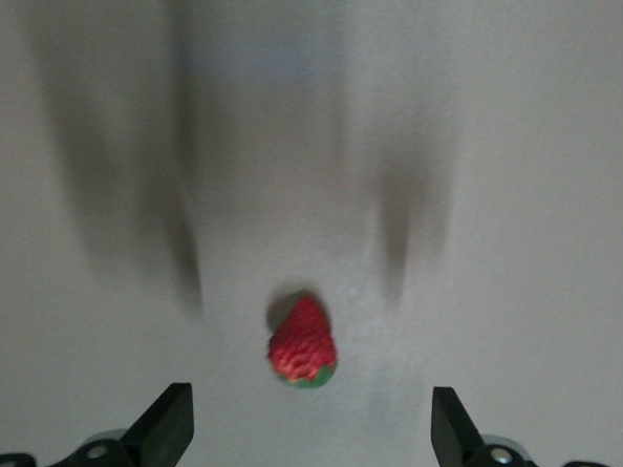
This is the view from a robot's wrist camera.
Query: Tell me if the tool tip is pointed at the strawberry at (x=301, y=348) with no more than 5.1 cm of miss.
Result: Yes
